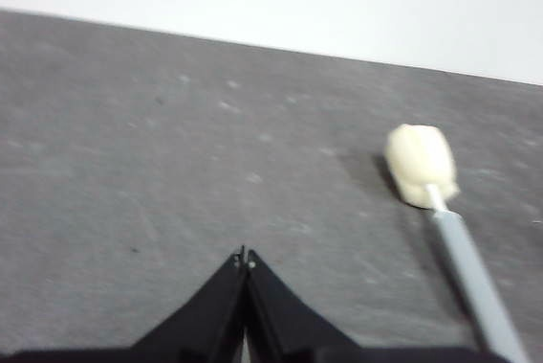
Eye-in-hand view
- Before grasping the brush at (447, 224), should you move the gripper right?
Options: Yes | No
- Yes
- Tell me how much farther the gripper must advance to line up with the brush at (447, 224).
Options: 8 inches | 4 inches
- 8 inches
